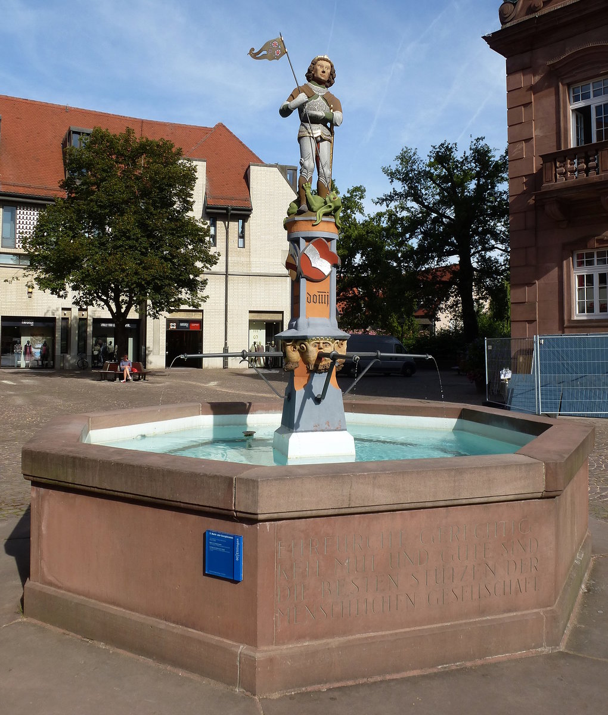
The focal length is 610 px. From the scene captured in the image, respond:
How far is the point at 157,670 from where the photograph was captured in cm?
353

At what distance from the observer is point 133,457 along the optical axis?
12.8 ft

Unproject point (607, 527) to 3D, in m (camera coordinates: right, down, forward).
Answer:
(3.26, 1.82, 6.56)

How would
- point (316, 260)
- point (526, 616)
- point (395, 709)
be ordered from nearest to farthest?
point (395, 709), point (526, 616), point (316, 260)

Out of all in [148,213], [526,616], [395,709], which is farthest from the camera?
[148,213]

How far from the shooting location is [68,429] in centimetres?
511

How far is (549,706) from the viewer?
3.20 metres

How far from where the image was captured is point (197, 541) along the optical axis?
11.7 feet

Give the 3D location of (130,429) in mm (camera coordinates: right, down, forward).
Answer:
(-2003, 828, 7047)

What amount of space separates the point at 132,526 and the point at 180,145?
44.9 meters

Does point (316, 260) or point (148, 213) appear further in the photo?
point (148, 213)

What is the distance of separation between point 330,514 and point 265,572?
0.47 m

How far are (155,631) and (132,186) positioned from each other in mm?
27465

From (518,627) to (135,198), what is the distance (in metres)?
27.8

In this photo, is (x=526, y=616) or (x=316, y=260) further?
(x=316, y=260)

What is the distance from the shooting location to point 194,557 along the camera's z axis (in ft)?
11.7

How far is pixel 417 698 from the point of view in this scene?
3264 millimetres

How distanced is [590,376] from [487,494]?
45.7 ft

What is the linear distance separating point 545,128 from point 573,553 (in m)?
17.0

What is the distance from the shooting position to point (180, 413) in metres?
7.93

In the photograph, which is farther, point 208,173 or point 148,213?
point 208,173

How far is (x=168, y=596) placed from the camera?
3.65 m

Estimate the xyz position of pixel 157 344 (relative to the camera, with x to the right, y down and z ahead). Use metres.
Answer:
(-9.64, -0.84, 40.25)
